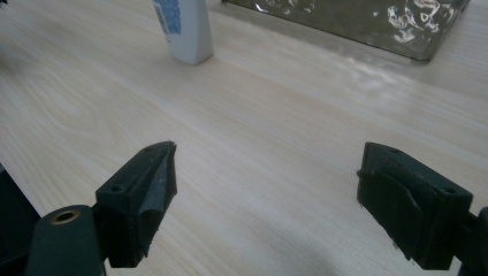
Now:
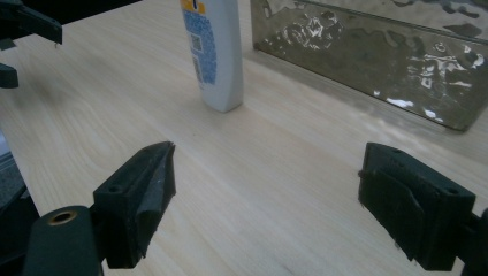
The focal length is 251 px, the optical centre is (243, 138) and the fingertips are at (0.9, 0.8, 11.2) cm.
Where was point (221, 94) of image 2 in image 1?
[189, 45]
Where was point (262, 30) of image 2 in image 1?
out of view
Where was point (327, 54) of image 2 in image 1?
[297, 1]
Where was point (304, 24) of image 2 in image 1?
out of view
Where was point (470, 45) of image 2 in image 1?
out of view
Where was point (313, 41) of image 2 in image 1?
out of view
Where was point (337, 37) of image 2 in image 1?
out of view
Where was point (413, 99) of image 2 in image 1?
[381, 35]
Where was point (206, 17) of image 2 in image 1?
out of view
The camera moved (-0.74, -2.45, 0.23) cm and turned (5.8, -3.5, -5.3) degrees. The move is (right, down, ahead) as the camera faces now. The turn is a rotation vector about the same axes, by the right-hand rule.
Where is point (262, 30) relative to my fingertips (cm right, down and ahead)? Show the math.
Same point in image 1: out of view, so can't triangulate
Depth ≈ 31.1 cm
Right of the camera ≈ 2.5 cm
Down from the camera ≈ -13.6 cm
Offset = (right, down, depth) - fingertips = (2.5, -13.6, 31.1) - (0.9, 0.8, 11.2) = (1.6, -14.4, 19.9) cm
Would closing now pinch that exact spot? no
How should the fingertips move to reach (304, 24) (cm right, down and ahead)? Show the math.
Same point in image 1: out of view, so can't triangulate
Depth ≈ 26.2 cm
Right of the camera ≈ 6.5 cm
Down from the camera ≈ -12.0 cm
Offset = (right, down, depth) - fingertips = (6.5, -12.0, 26.2) - (0.9, 0.8, 11.2) = (5.6, -12.8, 15.0) cm
Would closing now pinch that exact spot? no
